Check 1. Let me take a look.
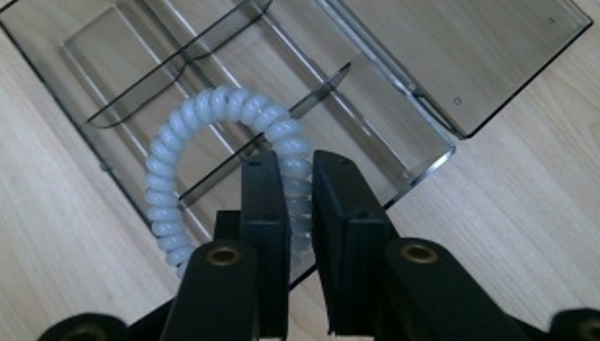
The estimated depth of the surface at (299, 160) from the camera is 98mm.
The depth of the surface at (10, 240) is 210mm.
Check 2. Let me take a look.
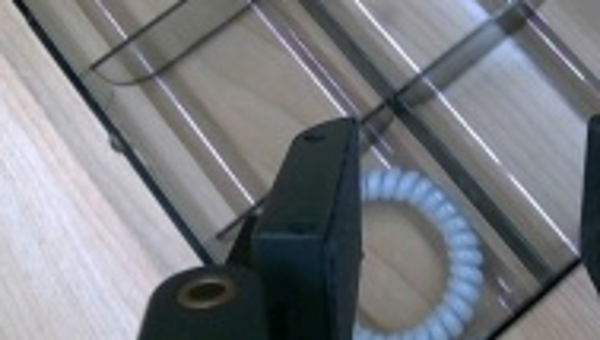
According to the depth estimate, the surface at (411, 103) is 198mm from the camera.
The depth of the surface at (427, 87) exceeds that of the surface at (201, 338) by 131mm.
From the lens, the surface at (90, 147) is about 220mm away.
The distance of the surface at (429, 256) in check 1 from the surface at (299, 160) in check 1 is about 38mm.
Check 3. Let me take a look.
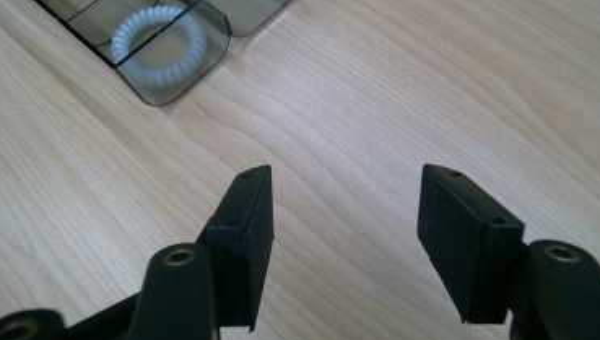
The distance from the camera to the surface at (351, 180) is 180mm.
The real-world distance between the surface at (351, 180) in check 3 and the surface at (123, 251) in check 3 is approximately 116mm.
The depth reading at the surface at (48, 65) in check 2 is 228mm.
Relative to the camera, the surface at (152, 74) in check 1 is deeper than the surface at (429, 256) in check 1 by 133mm.
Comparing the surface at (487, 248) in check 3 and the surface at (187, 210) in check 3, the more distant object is the surface at (187, 210) in check 3.
